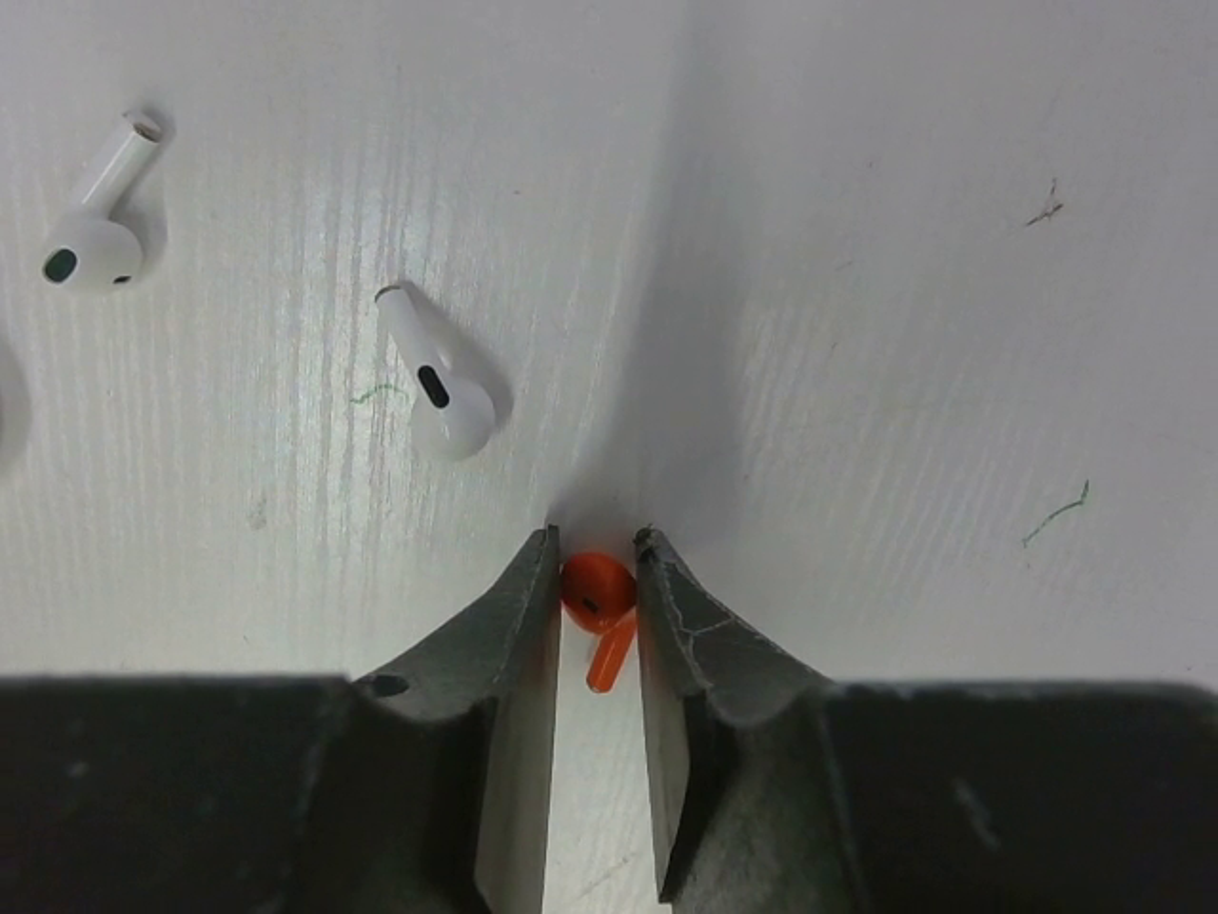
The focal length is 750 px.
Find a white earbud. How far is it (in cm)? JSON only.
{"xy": [96, 256], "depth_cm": 12.2}
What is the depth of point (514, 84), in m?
0.123
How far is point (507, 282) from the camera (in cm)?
13.4
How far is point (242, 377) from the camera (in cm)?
14.1
